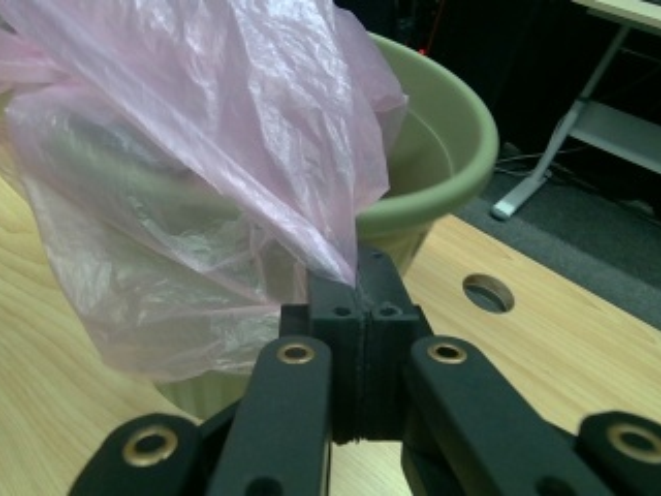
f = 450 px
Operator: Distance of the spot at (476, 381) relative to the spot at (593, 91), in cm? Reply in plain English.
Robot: Taking depth into account, the spot at (593, 91) and the spot at (476, 381) are 195.5 centimetres apart.
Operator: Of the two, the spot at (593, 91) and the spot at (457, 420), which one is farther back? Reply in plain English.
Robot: Checking the spot at (593, 91) against the spot at (457, 420), the farther from the camera turns out to be the spot at (593, 91).
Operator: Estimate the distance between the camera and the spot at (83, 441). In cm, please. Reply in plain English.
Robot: Measured from the camera, the spot at (83, 441) is 25.9 centimetres away.
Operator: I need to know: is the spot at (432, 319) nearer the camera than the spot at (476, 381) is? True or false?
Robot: false
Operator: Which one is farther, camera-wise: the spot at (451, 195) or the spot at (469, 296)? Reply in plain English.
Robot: Between the spot at (451, 195) and the spot at (469, 296), the object deeper in the scene is the spot at (469, 296).
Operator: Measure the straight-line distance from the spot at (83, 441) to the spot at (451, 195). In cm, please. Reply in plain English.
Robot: The spot at (451, 195) lies at a distance from the spot at (83, 441) of about 25.1 centimetres.
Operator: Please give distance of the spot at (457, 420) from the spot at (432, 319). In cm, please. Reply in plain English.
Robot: Taking depth into account, the spot at (457, 420) and the spot at (432, 319) are 34.2 centimetres apart.
